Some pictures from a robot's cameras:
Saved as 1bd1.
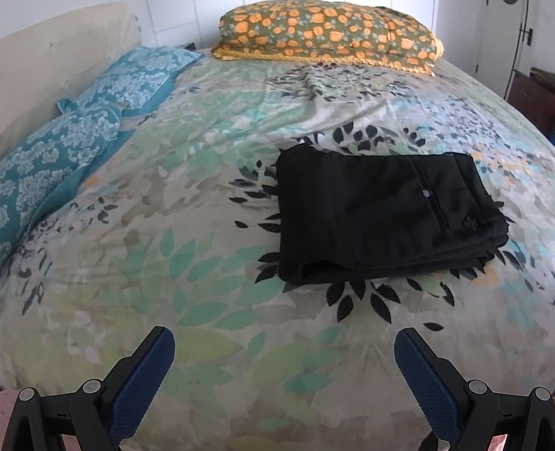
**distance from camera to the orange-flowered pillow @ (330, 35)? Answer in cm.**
The z-distance from the camera to the orange-flowered pillow @ (330, 35) is 82.7 centimeters.

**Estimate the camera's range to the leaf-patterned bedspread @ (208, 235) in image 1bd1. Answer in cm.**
Looking through the camera, the leaf-patterned bedspread @ (208, 235) in image 1bd1 is about 36.3 centimeters away.

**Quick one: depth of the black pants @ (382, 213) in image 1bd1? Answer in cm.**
The camera sees the black pants @ (382, 213) in image 1bd1 at a depth of 30.7 centimeters.

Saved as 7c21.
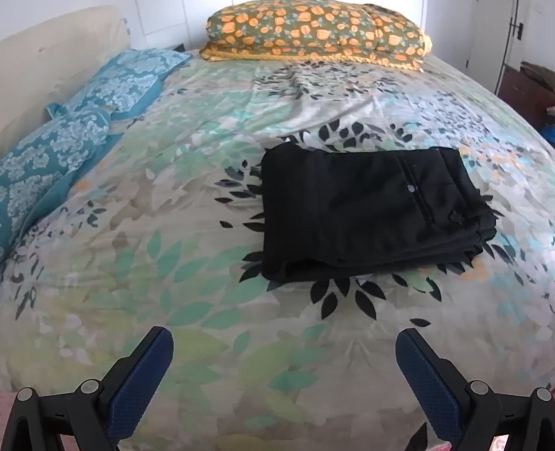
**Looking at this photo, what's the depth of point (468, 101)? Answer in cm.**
The camera's distance to point (468, 101) comes out to 67.7 centimeters.

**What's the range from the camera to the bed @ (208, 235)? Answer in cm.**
The image puts the bed @ (208, 235) at a depth of 36.1 centimeters.

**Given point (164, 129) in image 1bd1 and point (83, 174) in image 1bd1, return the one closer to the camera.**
In the comparison between point (164, 129) in image 1bd1 and point (83, 174) in image 1bd1, the closer to the camera is point (83, 174) in image 1bd1.

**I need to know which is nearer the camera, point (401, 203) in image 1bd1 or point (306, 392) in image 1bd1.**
In the depth comparison of point (401, 203) in image 1bd1 and point (306, 392) in image 1bd1, the closer one is point (306, 392) in image 1bd1.

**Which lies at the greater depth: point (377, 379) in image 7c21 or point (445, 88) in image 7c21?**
Seen from the camera, of point (377, 379) in image 7c21 and point (445, 88) in image 7c21 the further one is point (445, 88) in image 7c21.

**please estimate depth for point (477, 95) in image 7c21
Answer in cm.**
The range from the camera to point (477, 95) in image 7c21 is 73.3 centimeters.

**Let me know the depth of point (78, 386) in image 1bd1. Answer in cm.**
The camera is separated from point (78, 386) in image 1bd1 by 21.0 centimeters.

